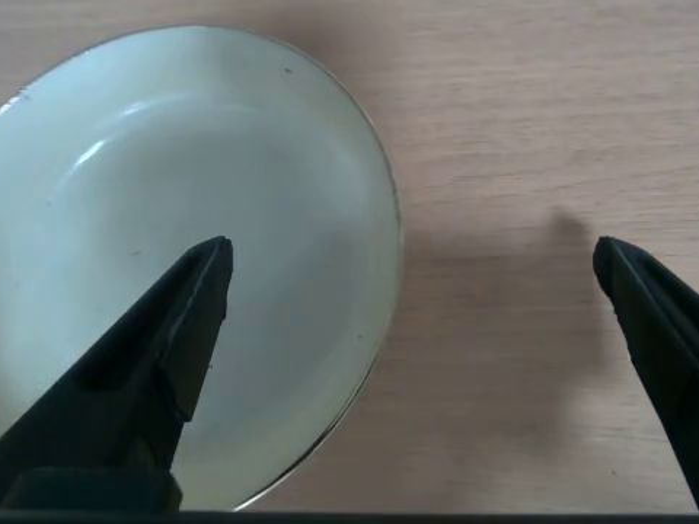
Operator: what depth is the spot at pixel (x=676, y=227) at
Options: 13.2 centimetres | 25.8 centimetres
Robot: 13.2 centimetres
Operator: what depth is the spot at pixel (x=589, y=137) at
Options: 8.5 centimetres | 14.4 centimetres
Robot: 14.4 centimetres
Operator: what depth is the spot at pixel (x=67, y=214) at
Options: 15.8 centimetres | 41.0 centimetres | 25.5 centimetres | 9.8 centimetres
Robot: 15.8 centimetres
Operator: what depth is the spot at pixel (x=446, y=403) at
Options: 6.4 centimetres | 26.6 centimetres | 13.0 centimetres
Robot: 13.0 centimetres
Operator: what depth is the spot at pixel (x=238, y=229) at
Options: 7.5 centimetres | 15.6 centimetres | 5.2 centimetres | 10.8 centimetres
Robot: 15.6 centimetres
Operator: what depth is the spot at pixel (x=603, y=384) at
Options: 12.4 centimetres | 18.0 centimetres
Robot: 12.4 centimetres
